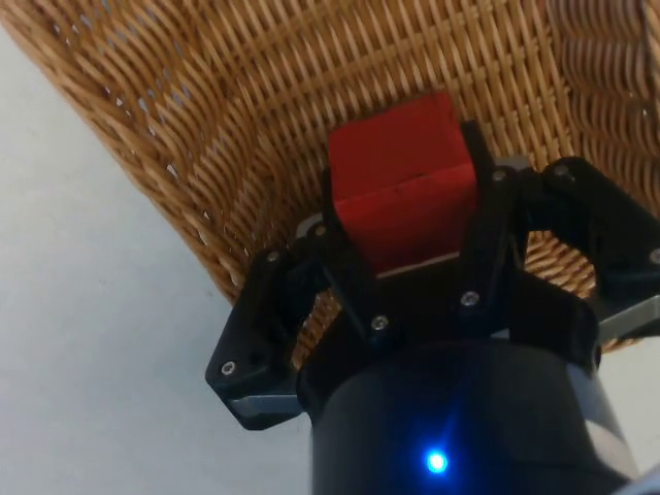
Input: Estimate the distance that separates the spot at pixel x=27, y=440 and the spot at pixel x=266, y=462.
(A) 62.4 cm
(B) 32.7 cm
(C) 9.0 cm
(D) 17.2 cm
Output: D
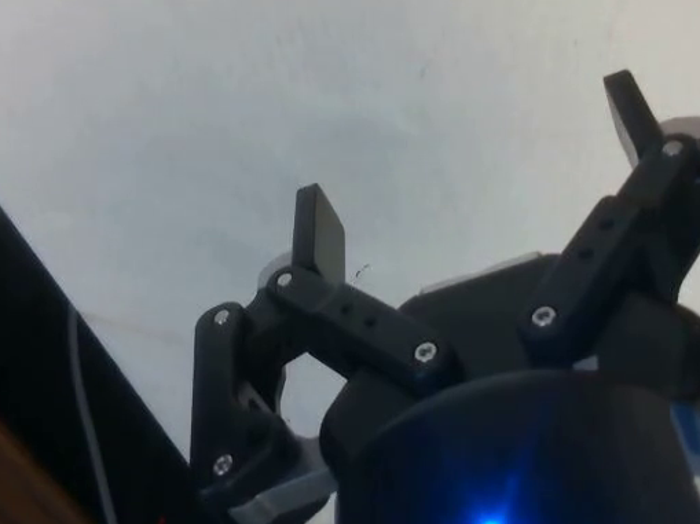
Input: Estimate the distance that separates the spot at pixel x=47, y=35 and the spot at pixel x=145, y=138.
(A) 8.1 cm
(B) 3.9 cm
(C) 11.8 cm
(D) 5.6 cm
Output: A
